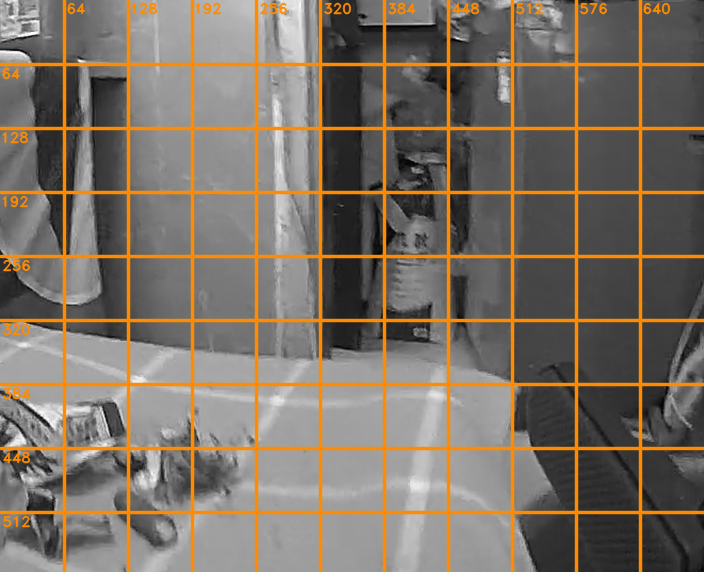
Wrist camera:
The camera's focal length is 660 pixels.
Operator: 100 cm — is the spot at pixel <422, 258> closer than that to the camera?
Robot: No
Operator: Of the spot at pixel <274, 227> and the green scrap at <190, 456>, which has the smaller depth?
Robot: The green scrap at <190, 456>
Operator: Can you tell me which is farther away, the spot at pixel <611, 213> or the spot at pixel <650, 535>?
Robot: The spot at pixel <611, 213>
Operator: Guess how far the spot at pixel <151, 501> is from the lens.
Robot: 30.8 cm
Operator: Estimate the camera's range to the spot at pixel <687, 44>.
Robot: 108.3 cm
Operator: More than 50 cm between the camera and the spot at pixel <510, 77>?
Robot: Yes
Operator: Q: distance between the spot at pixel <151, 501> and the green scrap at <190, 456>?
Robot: 3.1 cm
